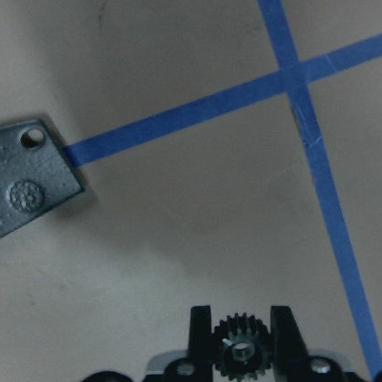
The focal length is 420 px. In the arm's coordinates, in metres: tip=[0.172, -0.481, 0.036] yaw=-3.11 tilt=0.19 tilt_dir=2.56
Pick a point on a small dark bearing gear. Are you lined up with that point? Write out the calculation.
Small dark bearing gear: at (241, 361)
Where the gripper would land: (240, 331)
Offset right in the picture ≈ 0.000 m
Offset up in the picture ≈ -0.008 m
Picture right, in the arm's axes = (cos(yaw), sin(yaw)) = (cos(-3.11), sin(-3.11)) = (-1.000, -0.032)
Picture up, in the arm's axes = (-sin(yaw), cos(yaw)) = (0.032, -1.000)
Move = offset right × picture right + offset up × picture up = 0.000 × (-1.000, -0.032) + (-0.008) × (0.032, -1.000) = (0.000, 0.008) m
New position = tip + move = (0.172, -0.481) + (0.000, 0.008) = (0.172, -0.473) m
Length of the move = √(0.000² + 0.008²) = 0.008 m
Lined up (within 0.02 m)? 0.008 < 0.02, so yes
